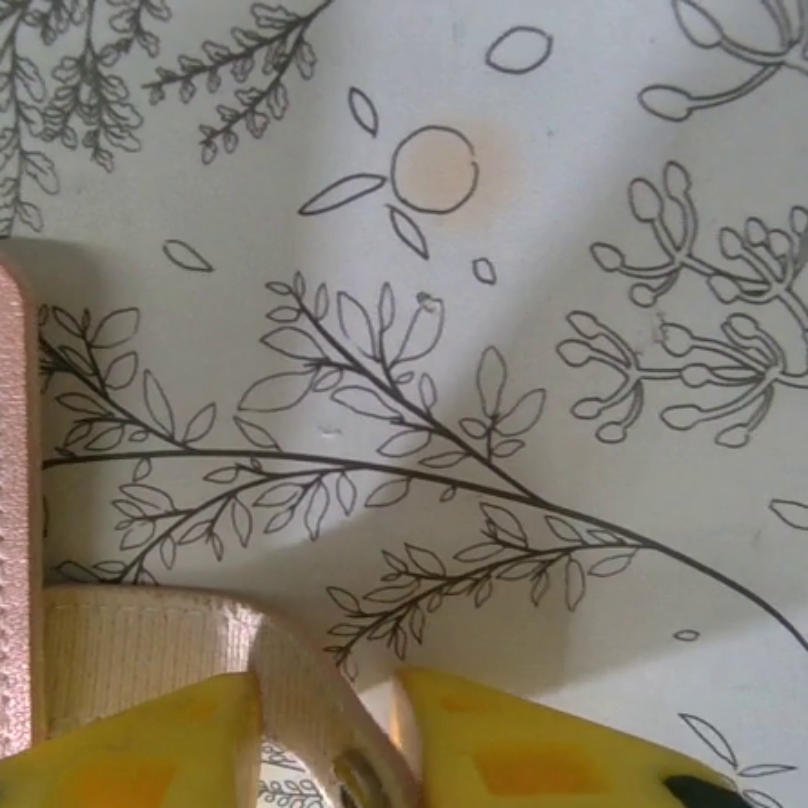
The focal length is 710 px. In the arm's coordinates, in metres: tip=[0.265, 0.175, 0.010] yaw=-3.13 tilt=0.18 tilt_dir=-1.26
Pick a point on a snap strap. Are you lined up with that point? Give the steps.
Snap strap: at (142, 656)
Spot straight below the gripper: (328, 705)
Error right in the picture ≈ -0.024 m
Error up in the picture ≈ 0.008 m
Picture right, in the arm's axes = (cos(yaw), sin(yaw)) = (cos(-3.13), sin(-3.13)) = (-1.000, -0.012)
Picture up, in the arm's axes = (-sin(yaw), cos(yaw)) = (0.012, -1.000)
Move = error right * picture right + error up * picture up = -0.024 * (-1.000, -0.012) + 0.008 * (0.012, -1.000) = (0.024, -0.008) m
New position = tip + move = (0.265, 0.175) + (0.024, -0.008) = (0.289, 0.167) m
Length of the move = sqrt(0.024^2 + (-0.008)^2) = 0.025 m
Lined up (within 0.02 m)? 0.025 >= 0.02, so no
